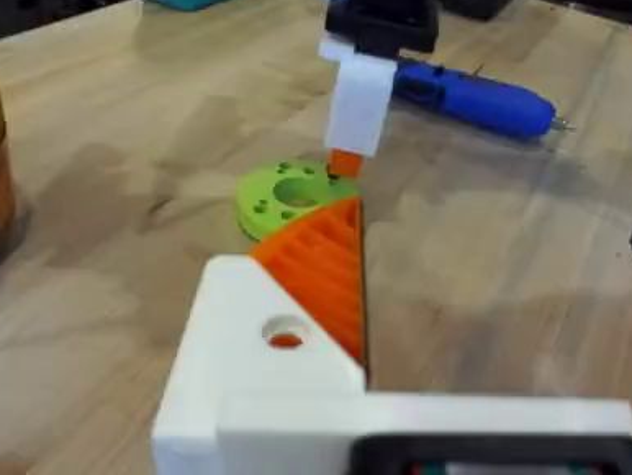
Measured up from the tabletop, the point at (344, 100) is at 103 millimetres.
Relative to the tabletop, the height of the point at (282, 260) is 201 millimetres.
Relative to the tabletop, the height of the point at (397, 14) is 156 millimetres.
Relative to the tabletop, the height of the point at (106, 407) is 0 millimetres.
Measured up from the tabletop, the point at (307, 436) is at 212 millimetres.
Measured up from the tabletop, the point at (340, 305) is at 203 millimetres.
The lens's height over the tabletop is 276 millimetres.
